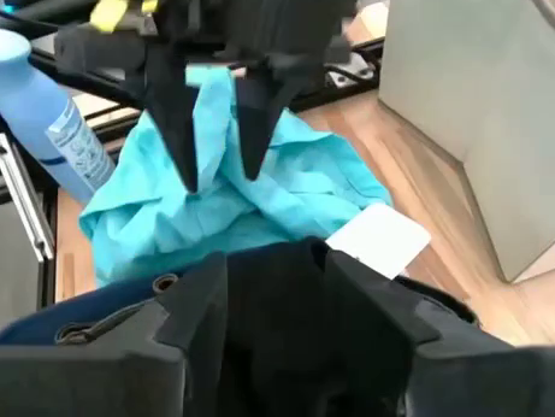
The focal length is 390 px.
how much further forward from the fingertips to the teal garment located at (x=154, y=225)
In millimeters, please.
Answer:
About 188 mm.
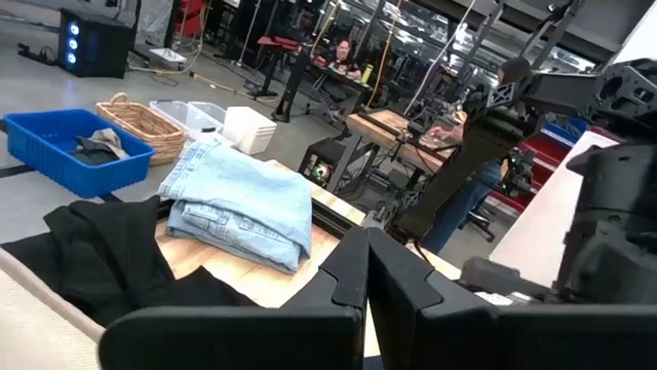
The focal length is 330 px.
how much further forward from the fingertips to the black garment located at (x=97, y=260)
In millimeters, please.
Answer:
About 250 mm.
